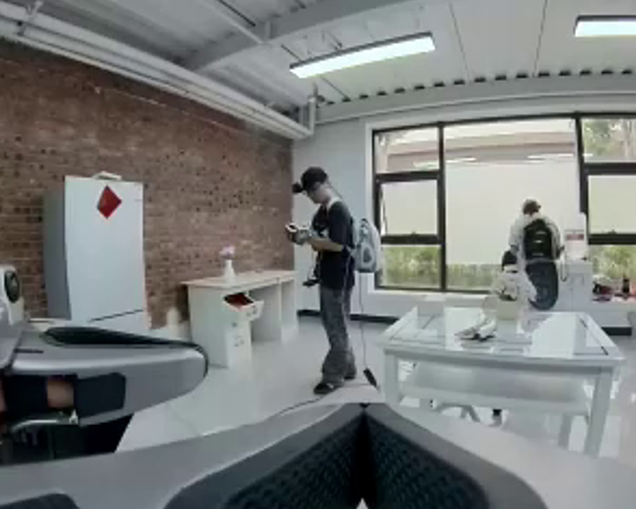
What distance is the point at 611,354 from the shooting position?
713mm

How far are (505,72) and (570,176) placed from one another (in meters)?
1.43

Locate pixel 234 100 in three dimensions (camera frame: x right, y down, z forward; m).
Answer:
(-0.863, -1.524, 3.098)

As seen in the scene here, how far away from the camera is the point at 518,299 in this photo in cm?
119.7

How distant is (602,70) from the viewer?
2.36m

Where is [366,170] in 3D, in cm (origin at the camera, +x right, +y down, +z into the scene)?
(61.2, -109.3, 409.2)

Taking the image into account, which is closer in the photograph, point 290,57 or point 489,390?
point 489,390

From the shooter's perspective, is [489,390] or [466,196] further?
[466,196]

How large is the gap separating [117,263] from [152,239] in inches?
36.07

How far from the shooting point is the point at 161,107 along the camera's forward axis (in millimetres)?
2777

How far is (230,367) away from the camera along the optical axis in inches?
112.78

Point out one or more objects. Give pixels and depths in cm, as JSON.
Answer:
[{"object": "table", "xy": [505, 345], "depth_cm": 92.7}, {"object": "person", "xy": [329, 273], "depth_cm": 217.0}]

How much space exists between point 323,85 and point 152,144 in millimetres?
1991

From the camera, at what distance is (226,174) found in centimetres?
354.8

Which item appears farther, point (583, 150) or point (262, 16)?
point (583, 150)

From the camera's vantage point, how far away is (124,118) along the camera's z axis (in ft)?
8.15

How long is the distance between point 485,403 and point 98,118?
3.10 meters

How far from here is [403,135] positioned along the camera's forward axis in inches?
160.00
